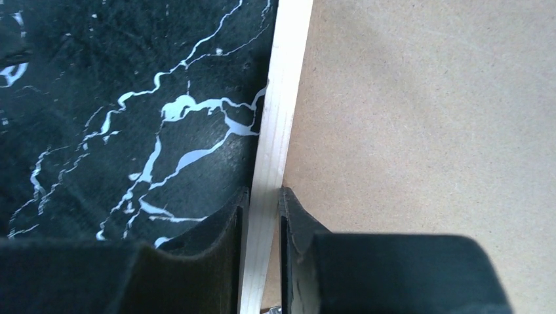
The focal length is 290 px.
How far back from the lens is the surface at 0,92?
15.4cm
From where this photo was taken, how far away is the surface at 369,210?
16.7cm
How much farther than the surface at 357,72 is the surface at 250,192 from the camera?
2.6cm
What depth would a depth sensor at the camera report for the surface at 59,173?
16.7cm
